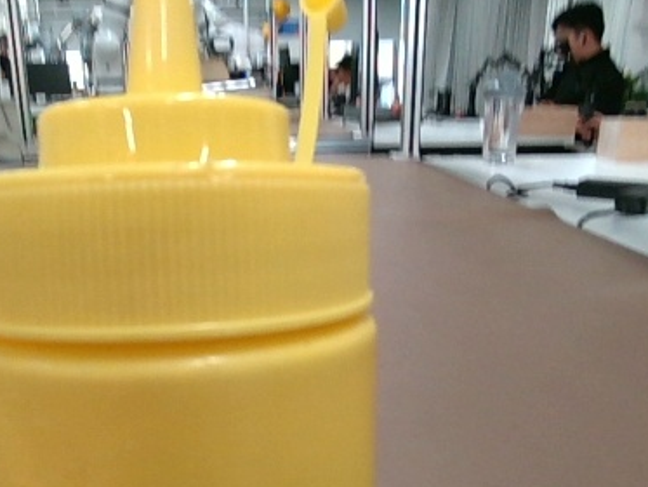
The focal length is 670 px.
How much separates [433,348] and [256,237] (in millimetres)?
415

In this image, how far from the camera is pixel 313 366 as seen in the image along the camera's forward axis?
0.287ft

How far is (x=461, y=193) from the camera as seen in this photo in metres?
1.162

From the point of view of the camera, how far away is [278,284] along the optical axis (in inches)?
3.37

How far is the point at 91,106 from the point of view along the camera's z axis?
0.297 ft

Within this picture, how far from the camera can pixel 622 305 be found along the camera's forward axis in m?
0.589

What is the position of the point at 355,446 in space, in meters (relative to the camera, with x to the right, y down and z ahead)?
(0.004, 0.029, 0.095)

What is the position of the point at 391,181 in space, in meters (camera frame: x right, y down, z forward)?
(0.125, -0.114, 1.304)

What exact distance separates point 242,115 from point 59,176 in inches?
1.12

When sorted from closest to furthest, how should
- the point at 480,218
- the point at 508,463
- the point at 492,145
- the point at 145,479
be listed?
the point at 145,479 < the point at 508,463 < the point at 480,218 < the point at 492,145

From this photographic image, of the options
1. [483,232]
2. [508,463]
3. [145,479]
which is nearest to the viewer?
[145,479]

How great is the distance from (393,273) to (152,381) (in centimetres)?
60.3

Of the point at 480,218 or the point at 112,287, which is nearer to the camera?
the point at 112,287

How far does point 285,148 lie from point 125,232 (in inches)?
1.37

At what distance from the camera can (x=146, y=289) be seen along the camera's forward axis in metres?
0.079

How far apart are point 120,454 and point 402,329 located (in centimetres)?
45.4

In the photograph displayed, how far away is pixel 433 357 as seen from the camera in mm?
468

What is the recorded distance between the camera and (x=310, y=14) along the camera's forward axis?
0.183m

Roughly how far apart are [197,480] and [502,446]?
0.303 m

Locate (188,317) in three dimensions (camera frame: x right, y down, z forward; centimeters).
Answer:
(-1.7, 0.9, 8.0)

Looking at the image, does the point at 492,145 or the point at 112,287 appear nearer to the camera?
the point at 112,287

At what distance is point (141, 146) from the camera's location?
0.090 m

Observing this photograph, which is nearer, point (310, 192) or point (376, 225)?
point (310, 192)
